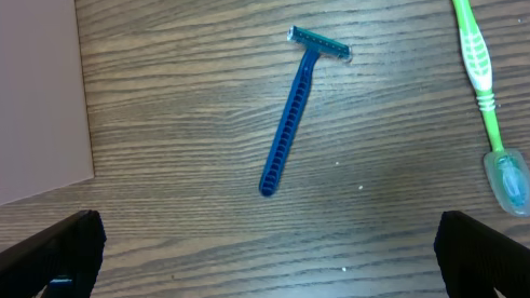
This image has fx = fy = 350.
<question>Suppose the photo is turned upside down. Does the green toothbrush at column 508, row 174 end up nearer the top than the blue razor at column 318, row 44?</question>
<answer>Yes</answer>
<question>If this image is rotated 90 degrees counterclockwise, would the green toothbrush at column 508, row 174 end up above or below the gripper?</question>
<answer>Above</answer>
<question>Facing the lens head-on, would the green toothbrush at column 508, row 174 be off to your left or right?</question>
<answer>Left</answer>
